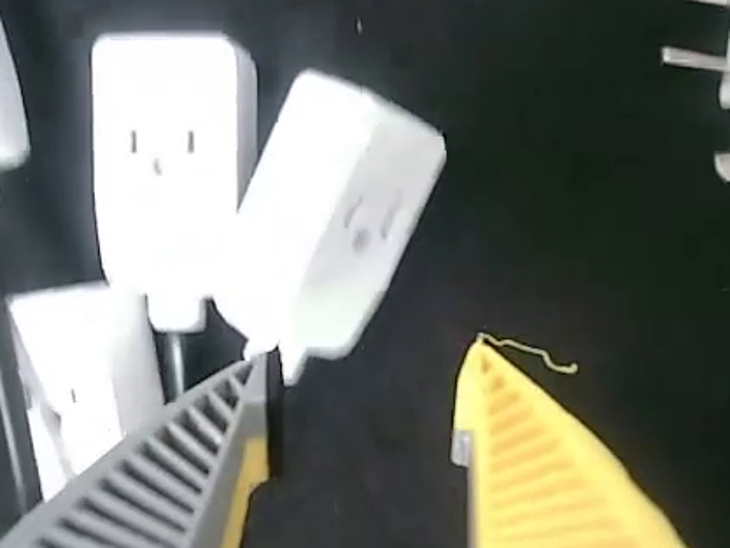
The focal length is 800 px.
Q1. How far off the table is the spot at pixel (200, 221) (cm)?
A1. 1.7 centimeters.

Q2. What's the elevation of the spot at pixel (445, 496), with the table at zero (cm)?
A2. 0.0 centimeters.

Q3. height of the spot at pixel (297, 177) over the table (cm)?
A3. 2.8 centimeters.

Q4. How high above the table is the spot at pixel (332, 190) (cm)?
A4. 3.2 centimeters.

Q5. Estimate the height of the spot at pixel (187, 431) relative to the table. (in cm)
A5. 6.3 centimeters.

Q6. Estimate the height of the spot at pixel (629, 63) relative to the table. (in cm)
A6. 0.0 centimeters.

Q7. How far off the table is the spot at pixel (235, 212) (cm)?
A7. 1.7 centimeters.

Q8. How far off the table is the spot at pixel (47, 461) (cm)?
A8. 2.2 centimeters.

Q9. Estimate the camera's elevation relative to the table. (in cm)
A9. 16.9 centimeters.

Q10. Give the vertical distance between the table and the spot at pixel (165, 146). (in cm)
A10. 1.8 centimeters.

